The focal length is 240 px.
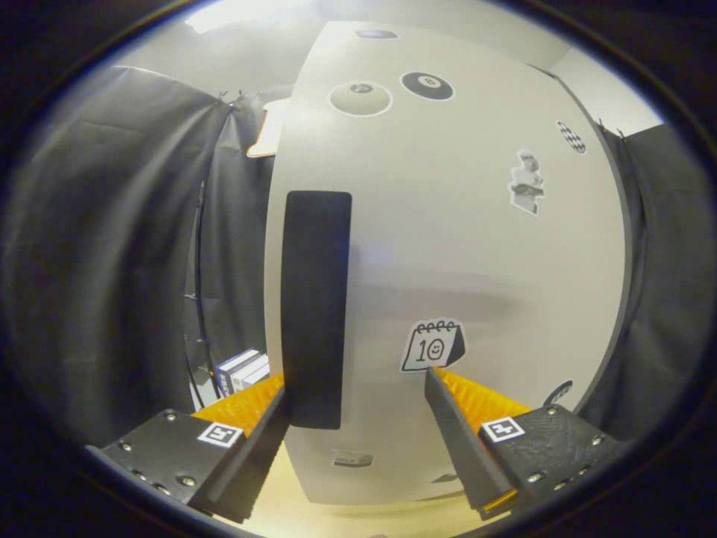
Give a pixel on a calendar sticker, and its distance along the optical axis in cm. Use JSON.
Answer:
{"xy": [432, 344], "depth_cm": 14.0}

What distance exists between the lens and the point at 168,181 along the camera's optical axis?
54.9 cm

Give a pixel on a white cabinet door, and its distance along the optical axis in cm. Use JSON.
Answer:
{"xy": [462, 247], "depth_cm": 13.9}

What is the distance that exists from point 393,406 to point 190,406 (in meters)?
0.876

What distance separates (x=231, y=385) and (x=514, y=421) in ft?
1.767

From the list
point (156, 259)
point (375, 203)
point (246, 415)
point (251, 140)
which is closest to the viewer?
point (246, 415)

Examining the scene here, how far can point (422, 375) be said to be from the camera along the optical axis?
14.0 cm

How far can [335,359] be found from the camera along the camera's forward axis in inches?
4.54

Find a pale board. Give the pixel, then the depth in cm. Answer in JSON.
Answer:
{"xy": [268, 131], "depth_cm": 64.2}

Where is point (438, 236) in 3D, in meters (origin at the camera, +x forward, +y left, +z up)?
(0.137, -0.046, 0.022)

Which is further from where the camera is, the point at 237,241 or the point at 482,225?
the point at 237,241

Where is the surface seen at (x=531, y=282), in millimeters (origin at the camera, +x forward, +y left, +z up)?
(142, -122, -9)

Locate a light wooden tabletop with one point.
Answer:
(342,515)

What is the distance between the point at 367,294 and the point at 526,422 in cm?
11.1

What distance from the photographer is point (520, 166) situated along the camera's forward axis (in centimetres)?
13.7

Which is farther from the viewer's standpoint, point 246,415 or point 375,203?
point 375,203

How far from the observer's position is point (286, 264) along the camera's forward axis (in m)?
0.111

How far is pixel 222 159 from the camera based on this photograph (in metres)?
0.696

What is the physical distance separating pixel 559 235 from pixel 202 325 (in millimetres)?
947

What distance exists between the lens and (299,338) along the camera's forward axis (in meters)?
0.114

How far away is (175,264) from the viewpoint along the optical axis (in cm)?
61.9
